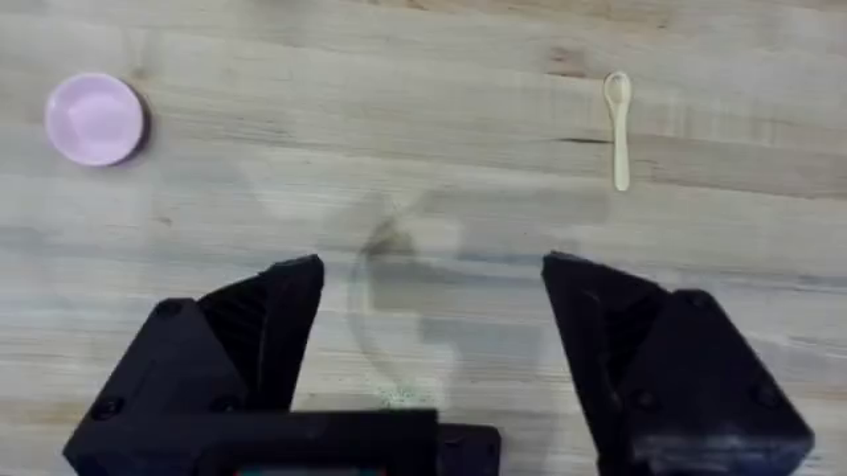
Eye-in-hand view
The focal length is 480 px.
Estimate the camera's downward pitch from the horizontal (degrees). 85
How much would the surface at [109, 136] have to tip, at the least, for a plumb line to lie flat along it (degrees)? 87
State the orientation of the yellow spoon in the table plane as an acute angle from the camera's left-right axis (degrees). 90
